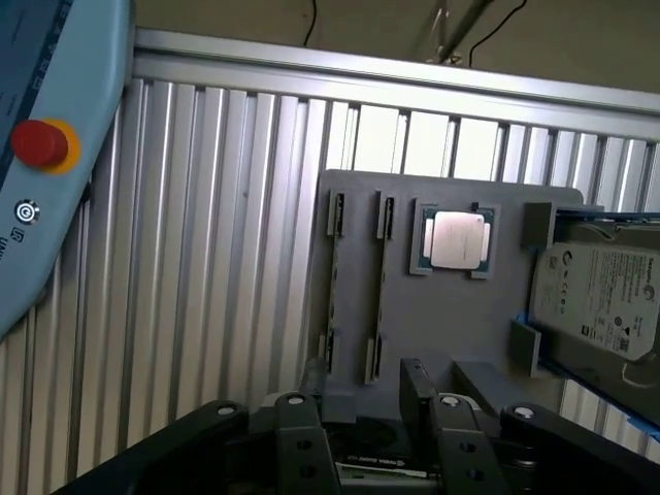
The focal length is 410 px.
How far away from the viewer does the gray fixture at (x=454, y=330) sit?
approximately 322 millimetres

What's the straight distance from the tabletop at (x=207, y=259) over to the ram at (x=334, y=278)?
approximately 102 millimetres

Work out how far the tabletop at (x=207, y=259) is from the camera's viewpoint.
approximately 322 millimetres

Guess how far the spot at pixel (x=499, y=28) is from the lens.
approximately 1119 millimetres

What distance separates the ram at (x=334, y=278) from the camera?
approximately 314 millimetres

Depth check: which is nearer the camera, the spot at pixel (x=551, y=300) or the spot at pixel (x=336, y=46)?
the spot at pixel (x=551, y=300)

